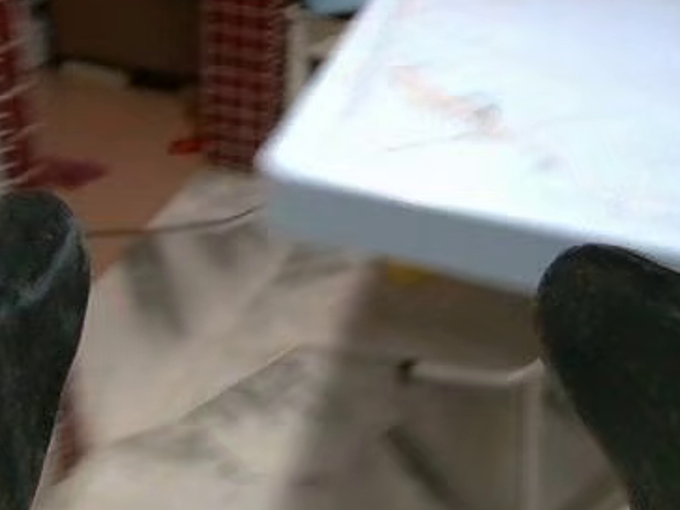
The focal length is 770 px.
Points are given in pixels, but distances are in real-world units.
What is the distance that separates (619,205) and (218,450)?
0.847 metres

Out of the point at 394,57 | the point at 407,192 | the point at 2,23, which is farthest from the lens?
the point at 2,23

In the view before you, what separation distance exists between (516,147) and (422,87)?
92 mm

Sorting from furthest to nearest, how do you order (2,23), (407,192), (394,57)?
(2,23)
(394,57)
(407,192)

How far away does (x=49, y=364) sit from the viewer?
8.3 cm

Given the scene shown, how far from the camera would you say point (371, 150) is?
1.444 ft

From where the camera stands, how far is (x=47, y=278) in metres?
0.080

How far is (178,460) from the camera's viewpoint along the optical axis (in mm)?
1106

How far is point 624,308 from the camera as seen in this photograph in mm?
89

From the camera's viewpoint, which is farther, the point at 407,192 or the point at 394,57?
the point at 394,57

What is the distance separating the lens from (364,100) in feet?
1.626

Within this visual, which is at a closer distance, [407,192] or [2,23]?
[407,192]

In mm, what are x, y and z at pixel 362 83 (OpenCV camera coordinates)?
(15, -117, 515)

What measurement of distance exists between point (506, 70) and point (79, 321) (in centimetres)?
50.7

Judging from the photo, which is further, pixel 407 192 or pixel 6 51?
pixel 6 51

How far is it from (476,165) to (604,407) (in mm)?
354

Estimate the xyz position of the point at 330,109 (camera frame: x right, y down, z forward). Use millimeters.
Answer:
(-7, -92, 479)

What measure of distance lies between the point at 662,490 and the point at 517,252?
331 mm

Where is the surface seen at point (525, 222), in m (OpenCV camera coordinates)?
(0.094, -0.017, 0.397)

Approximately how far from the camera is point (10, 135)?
785 mm

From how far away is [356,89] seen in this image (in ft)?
1.667

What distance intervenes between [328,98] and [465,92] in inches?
3.75

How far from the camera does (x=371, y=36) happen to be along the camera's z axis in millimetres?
591
